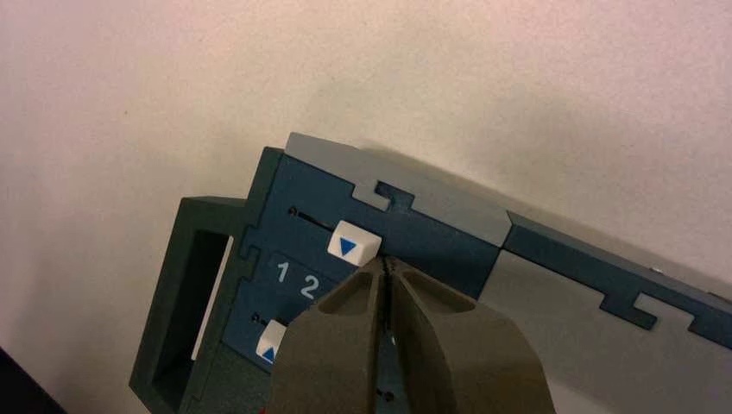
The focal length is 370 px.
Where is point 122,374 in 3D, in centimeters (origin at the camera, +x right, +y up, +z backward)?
(-22.0, -15.5, -33.1)

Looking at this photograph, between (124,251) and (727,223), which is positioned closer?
(727,223)

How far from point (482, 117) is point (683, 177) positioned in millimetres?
106

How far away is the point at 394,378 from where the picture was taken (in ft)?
0.499

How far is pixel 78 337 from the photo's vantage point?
347 mm

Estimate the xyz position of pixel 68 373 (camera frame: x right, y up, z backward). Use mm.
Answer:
(-288, -165, -354)

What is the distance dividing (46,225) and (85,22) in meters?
0.194

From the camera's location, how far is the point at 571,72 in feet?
0.659

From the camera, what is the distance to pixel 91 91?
1.054ft

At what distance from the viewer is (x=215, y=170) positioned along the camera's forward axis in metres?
0.282

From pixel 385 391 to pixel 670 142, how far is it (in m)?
0.189

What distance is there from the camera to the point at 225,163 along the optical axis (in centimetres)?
27.9

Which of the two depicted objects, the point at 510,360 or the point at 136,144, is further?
the point at 136,144

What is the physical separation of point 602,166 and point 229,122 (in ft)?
0.810

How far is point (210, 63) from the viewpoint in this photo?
0.278 meters

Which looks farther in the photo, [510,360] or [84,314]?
[84,314]

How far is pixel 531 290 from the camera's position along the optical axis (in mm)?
134

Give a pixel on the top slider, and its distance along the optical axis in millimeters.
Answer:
[354,246], 149 millimeters
